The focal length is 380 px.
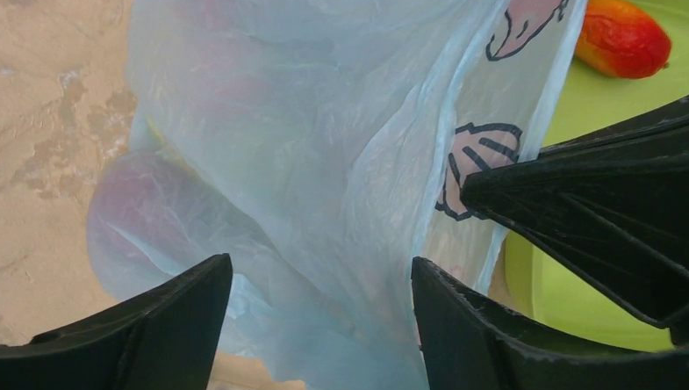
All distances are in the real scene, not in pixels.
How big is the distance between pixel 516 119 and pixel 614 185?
0.038 meters

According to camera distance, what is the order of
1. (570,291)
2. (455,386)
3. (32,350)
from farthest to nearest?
(570,291) > (455,386) > (32,350)

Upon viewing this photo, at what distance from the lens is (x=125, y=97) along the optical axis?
0.316 meters

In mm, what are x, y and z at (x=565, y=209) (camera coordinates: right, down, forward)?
(78, 5, 133)

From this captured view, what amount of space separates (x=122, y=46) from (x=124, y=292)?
0.208 m

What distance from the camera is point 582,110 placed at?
0.373m

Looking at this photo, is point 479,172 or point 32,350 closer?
point 32,350

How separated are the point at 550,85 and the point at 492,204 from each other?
47 millimetres

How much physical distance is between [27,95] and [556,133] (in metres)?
0.471

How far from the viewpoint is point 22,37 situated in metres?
0.306

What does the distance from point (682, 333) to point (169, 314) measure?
15.5 cm

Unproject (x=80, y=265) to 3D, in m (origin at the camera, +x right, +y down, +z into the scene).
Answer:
(-0.221, 0.059, 0.308)

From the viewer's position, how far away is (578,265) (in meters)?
0.136

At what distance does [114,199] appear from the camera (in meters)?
0.310

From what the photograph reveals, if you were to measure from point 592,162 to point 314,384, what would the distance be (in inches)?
11.29

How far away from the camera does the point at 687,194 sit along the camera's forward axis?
0.109 meters

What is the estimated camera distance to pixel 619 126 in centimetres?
12.8

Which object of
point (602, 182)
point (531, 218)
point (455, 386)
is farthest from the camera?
point (531, 218)

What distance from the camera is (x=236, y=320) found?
315 millimetres

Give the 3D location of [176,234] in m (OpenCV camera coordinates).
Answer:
(-0.141, 0.034, 0.313)

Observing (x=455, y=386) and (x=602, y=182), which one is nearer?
(x=455, y=386)

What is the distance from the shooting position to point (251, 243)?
1.031 ft

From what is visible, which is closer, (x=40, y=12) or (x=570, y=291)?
(x=40, y=12)
